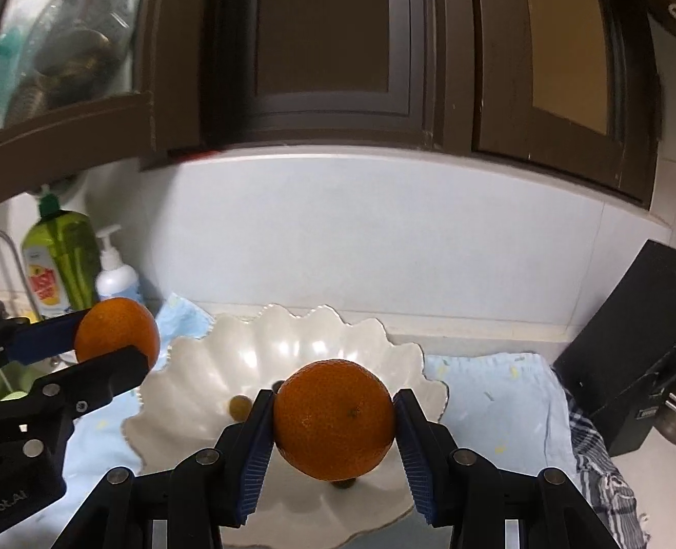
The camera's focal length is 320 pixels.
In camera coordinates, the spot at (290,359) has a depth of 14 inches.
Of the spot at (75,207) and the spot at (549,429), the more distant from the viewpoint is the spot at (75,207).
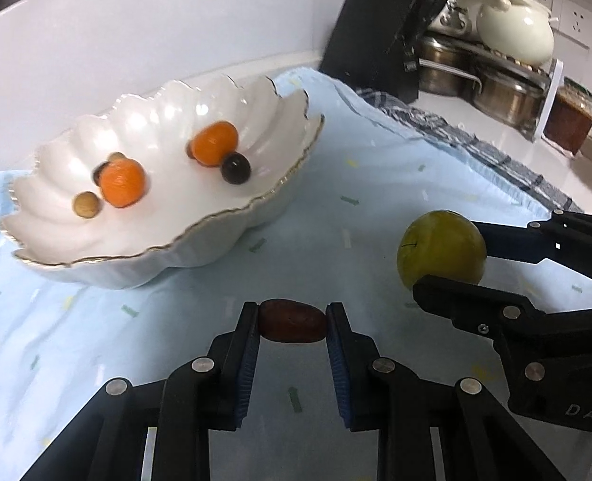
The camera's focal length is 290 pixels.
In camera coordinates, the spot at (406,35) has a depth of 13 inches.
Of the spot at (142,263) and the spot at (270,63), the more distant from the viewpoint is the spot at (270,63).
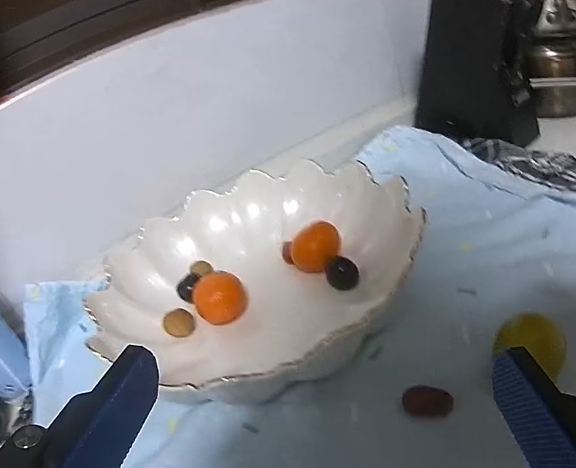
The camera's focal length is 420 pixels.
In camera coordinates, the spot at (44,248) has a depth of 15 inches.
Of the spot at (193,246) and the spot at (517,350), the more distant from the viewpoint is the spot at (193,246).
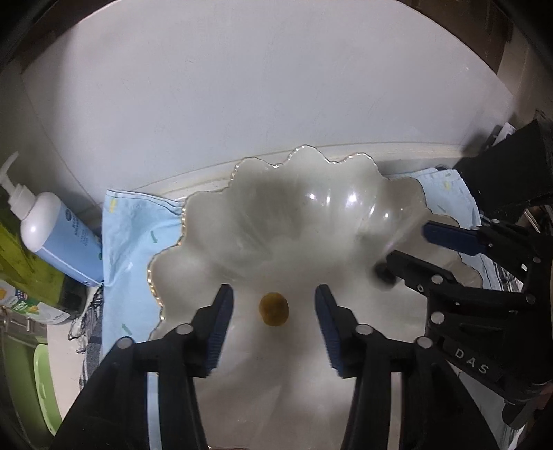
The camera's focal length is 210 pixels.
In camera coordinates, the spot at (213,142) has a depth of 7 inches.
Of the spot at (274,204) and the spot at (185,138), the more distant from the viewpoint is the spot at (274,204).
